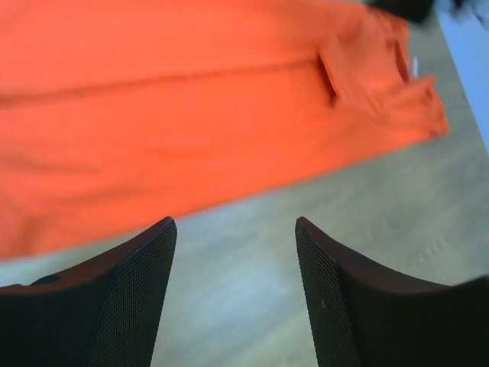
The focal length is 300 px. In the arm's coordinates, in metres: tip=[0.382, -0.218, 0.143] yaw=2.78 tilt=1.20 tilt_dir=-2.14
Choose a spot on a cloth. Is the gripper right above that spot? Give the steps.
Cloth: at (148, 110)
Going straight down, the gripper lands at: (168, 240)
Error right in the picture: about -0.027 m
Error up in the picture: about 0.117 m
Picture right, in the arm's axes = (cos(yaw), sin(yaw)) = (cos(2.78), sin(2.78)) = (-0.935, 0.354)
Picture up, in the arm's axes = (-sin(yaw), cos(yaw)) = (-0.354, -0.935)
Move = error right * picture right + error up * picture up = -0.027 * (-0.935, 0.354) + 0.117 * (-0.354, -0.935) = (-0.016, -0.119) m
Goal = tip + move = (0.382, -0.218) + (-0.016, -0.119) = (0.366, -0.337) m
Distance to move = sqrt((-0.016)^2 + (-0.119)^2) = 0.120 m
Lined up (within 0.02 m)? 0.120 >= 0.02, so no
